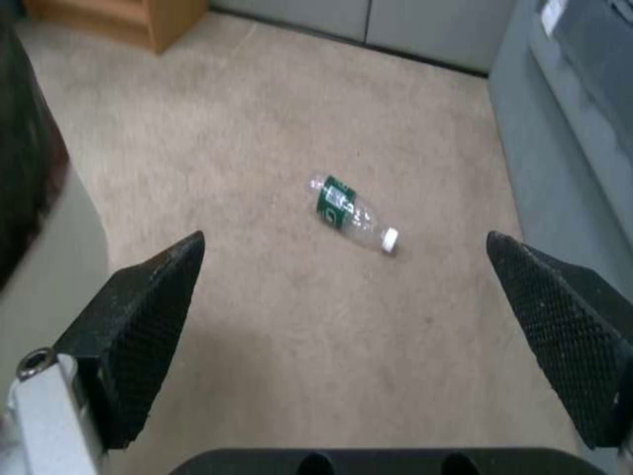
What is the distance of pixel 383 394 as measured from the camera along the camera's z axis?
0.459 metres

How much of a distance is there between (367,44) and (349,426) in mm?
1044

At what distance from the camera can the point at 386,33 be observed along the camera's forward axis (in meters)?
1.140

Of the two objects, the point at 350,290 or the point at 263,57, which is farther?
the point at 263,57

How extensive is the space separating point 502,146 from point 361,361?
2.049 feet

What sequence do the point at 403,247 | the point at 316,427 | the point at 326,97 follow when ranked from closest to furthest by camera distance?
the point at 316,427 < the point at 403,247 < the point at 326,97

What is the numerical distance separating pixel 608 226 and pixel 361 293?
35.3cm

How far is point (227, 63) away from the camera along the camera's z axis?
978mm

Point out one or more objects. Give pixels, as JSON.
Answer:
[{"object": "clear green-labelled bottle", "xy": [349, 212]}]

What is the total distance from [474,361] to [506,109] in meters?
0.558

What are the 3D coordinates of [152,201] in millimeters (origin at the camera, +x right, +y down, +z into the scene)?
(-325, -55, 635)

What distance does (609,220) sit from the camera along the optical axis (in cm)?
42.5

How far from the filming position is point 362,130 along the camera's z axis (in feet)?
2.802

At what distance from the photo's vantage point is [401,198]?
2.327ft

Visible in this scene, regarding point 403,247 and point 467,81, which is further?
point 467,81

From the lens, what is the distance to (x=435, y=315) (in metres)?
0.542

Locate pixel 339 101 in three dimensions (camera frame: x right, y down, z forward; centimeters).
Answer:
(6.8, -29.5, 92.3)

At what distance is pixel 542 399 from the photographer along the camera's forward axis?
47.5 cm
